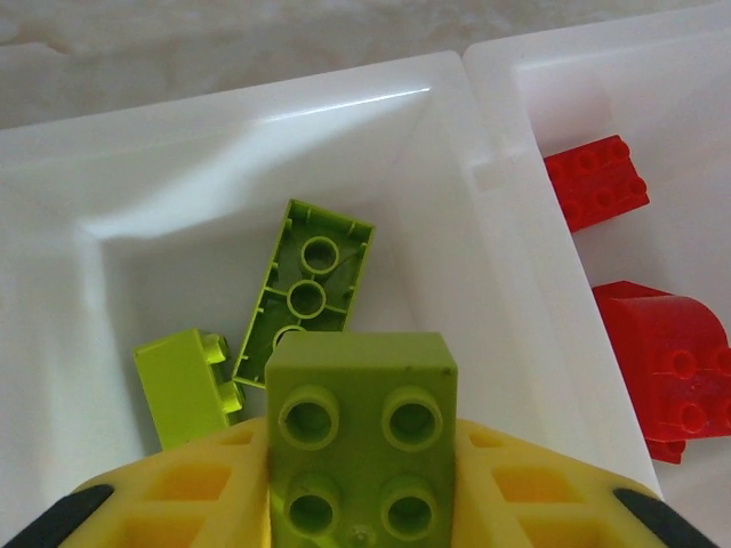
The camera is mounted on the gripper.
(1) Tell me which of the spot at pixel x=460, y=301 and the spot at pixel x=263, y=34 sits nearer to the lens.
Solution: the spot at pixel x=460, y=301
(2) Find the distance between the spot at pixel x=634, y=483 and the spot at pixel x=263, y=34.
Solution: 20.4 centimeters
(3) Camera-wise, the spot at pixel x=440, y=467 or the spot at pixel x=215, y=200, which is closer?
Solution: the spot at pixel x=440, y=467
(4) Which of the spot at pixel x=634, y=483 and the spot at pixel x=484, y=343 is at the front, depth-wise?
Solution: the spot at pixel x=634, y=483
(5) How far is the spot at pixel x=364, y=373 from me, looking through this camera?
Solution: 7.2 centimeters
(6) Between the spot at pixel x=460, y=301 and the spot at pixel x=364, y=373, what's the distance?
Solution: 6.6 centimeters
